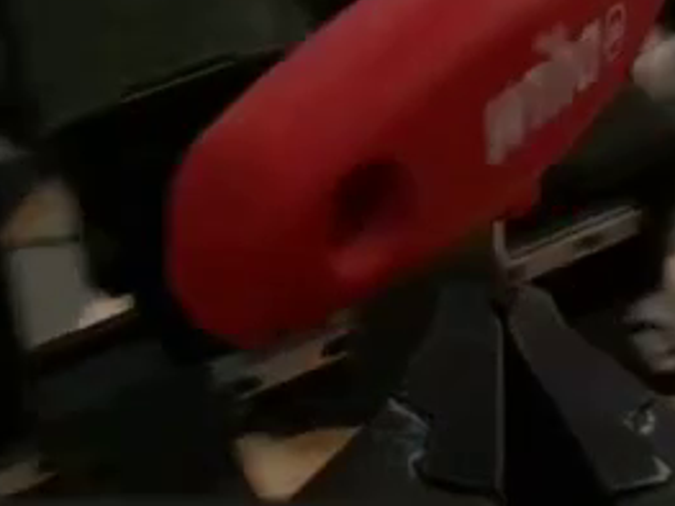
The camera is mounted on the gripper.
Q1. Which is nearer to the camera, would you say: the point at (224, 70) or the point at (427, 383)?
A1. the point at (427, 383)

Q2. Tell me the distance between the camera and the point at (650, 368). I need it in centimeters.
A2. Estimated at 51.3 cm.

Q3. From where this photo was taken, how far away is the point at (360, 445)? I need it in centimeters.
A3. Depth: 6.8 cm.

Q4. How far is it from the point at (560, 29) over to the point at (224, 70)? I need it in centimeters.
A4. About 5.8 cm apart.

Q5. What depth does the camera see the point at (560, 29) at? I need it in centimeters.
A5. I'd say 9.3 cm.

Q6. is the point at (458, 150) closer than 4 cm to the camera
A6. no

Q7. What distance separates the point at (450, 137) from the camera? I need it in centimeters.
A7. Depth: 8.8 cm.

